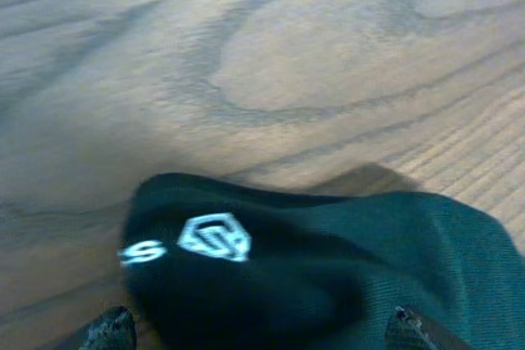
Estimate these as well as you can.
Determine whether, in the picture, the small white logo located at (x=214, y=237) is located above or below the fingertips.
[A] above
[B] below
[A]

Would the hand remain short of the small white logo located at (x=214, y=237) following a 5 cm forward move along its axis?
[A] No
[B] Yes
[A]

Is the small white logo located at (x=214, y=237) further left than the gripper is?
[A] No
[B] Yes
[B]

